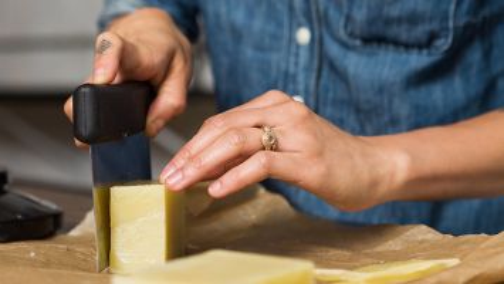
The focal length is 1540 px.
length of the knife at (112, 145) (cm): 13.7
camera-to-knife at (112, 145) distance (cm): 117.0
